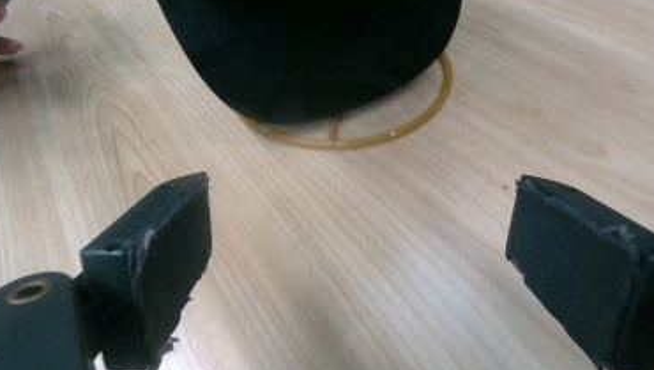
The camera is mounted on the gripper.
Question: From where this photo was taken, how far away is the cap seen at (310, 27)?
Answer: The range from the camera to the cap seen at (310, 27) is 21.1 centimetres.

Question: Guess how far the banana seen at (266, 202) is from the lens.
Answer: This image doesn't seem to have a banana in it.

